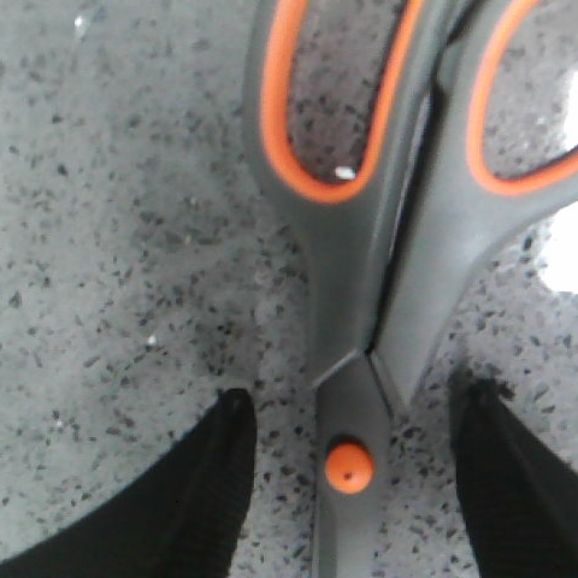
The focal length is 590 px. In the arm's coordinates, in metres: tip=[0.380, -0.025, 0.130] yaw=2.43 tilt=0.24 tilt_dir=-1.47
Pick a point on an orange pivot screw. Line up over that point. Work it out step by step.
Orange pivot screw: pixel (349, 465)
Spot straight below the gripper: (363, 417)
Offset right in the image ≈ -0.002 m
Offset up in the image ≈ -0.010 m
Image right, in the arm's axes = (cos(yaw), sin(yaw)) = (cos(2.43), sin(2.43)) = (-0.757, 0.653)
Image up, in the arm's axes = (-sin(yaw), cos(yaw)) = (-0.653, -0.757)
Move = offset right × image right + offset up × image up = -0.002 × (-0.757, 0.653) + (-0.010) × (-0.653, -0.757) = (0.008, 0.006) m
Target = tip + move = (0.380, -0.025) + (0.008, 0.006) = (0.388, -0.019) m
Length of the move = √(0.008² + 0.006²) = 0.010 m
Lined up before the move (within 0.02 m)? 0.010 < 0.02, so yes
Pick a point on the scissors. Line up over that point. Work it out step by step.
Scissors: pixel (383, 241)
Spot straight below the gripper: (363, 417)
Offset right in the image ≈ 0.003 m
Offset up in the image ≈ 0.037 m
Image right, in the arm's axes = (cos(yaw), sin(yaw)) = (cos(2.43), sin(2.43)) = (-0.757, 0.653)
Image up, in the arm's axes = (-sin(yaw), cos(yaw)) = (-0.653, -0.757)
Move = offset right × image right + offset up × image up = 0.003 × (-0.757, 0.653) + 0.037 × (-0.653, -0.757) = (-0.026, -0.026) m
Target = tip + move = (0.380, -0.025) + (-0.026, -0.026) = (0.354, -0.051) m
Length of the move = √((-0.026)² + (-0.026)²) = 0.037 m
Lined up before the move (within 0.02 m)? 0.037 ≥ 0.02, so no
